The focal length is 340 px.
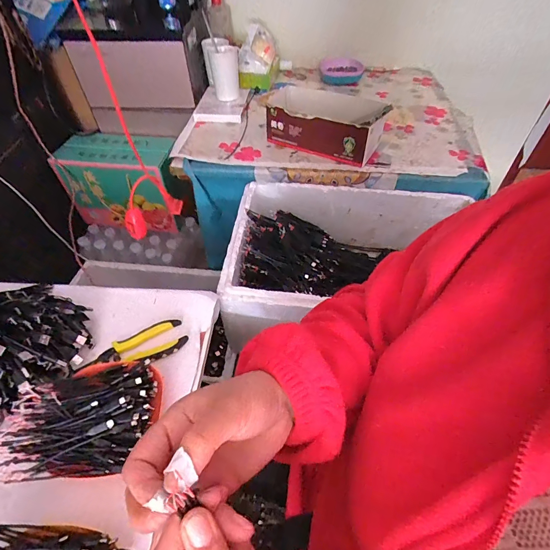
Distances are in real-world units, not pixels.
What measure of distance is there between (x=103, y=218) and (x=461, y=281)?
1069 millimetres

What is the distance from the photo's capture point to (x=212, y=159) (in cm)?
77.8

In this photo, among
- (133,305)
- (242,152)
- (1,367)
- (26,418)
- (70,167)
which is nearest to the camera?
(26,418)

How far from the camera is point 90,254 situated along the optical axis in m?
1.054

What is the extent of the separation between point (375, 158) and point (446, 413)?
0.674 m

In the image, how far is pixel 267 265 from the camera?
657 mm

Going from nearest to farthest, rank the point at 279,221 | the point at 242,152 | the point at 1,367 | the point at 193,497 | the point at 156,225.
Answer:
the point at 193,497, the point at 1,367, the point at 279,221, the point at 242,152, the point at 156,225

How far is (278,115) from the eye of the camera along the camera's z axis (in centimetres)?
76.3

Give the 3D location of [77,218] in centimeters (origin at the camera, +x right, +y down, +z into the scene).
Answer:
(-61.5, -17.7, 106.2)

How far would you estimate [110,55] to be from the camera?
0.814 metres

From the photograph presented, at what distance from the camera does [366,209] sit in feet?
2.620

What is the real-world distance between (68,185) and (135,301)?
25.21 inches

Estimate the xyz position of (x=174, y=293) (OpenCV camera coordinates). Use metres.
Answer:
(-0.169, 0.031, 0.573)

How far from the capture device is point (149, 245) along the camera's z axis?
41.72 inches

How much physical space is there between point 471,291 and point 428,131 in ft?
2.569

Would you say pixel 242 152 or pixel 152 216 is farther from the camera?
pixel 152 216

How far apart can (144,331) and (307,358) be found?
341mm

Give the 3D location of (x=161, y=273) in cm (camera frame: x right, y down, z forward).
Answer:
(-32.1, -0.4, 96.8)

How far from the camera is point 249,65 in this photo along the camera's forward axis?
3.144 ft

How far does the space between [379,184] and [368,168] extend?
0.143 feet

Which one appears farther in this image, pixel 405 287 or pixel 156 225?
pixel 156 225

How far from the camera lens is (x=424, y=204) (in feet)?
2.534

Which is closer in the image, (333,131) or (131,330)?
(131,330)
